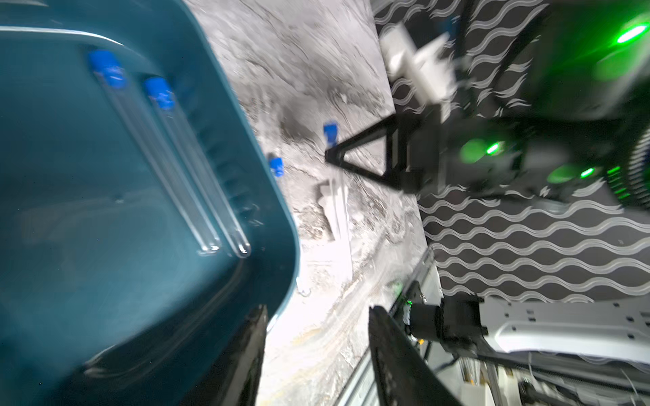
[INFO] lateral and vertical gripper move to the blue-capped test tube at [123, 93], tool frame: left: 15 centimeters; up: 7 centimeters
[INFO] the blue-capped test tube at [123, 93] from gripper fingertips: 21 centimeters
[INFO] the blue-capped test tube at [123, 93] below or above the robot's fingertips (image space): above
